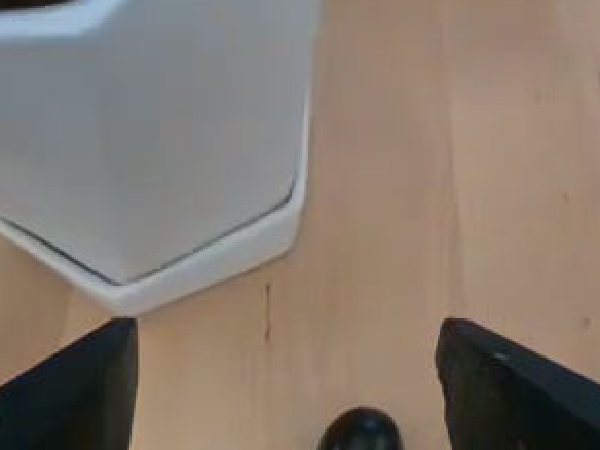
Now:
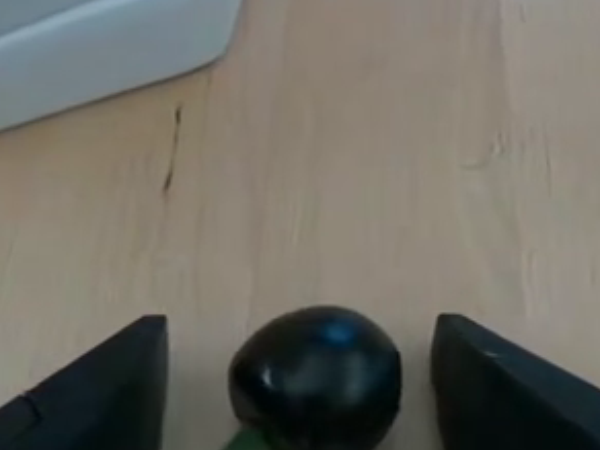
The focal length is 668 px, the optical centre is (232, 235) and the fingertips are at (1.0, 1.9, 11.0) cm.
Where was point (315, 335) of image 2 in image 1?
[359, 426]
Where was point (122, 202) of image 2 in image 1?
[242, 346]
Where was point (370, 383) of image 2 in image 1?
out of view
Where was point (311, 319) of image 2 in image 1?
[356, 416]
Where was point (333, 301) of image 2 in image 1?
[367, 403]
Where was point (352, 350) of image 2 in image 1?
[378, 433]
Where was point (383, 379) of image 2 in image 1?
out of view
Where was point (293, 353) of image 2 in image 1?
[348, 437]
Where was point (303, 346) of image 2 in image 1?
[353, 432]
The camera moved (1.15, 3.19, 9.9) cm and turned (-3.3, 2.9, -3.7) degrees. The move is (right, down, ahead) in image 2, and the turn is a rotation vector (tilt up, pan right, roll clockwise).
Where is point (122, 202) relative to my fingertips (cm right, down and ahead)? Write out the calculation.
Match in image 1: (242, 346)
Lens distortion: small
With the camera's turn undone = (242, 346) rotated by (3.3, -2.9, 3.7) degrees = (202, 306)
Parallax in y = 306 - 202 = 104 px
Pixels from centre = 306 - 235 = 71 px
Depth = (focal length * move down - pixels from centre * move ahead) / parallax = (668 * 3.19 - 71 * 9.9) / 104 = (2130.92 - 702.9) / 104 = 1428.02 / 104 = 13.7 cm
Right of the camera = (x - centre x) * depth / focal length = (122 - 232) * 13.7 / 668 = -2.3 cm
Down from the camera = (y - centre y) * depth / focal length = (202 - 235) * 13.7 / 668 = -0.7 cm
Offset = (right, down, depth) - fingertips = (-2.3, -0.7, 13.7) - (1.0, 1.9, 11.0) = (-3.3, -2.6, 2.7) cm
Between the fingers? no
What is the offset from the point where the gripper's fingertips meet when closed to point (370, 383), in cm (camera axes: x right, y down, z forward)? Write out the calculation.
Match in image 1: out of view, so can't triangulate
Estimated depth: about 9.5 cm
Right of the camera = (x - centre x) * depth / focal length = (370 - 232) * 9.5 / 668 = 2.0 cm
Down from the camera = (y - centre y) * depth / focal length = (383 - 235) * 9.5 / 668 = 2.1 cm
Offset = (right, down, depth) - fingertips = (2.0, 2.1, 9.5) - (1.0, 1.9, 11.0) = (1.0, 0.2, -1.5) cm
Between the fingers? yes
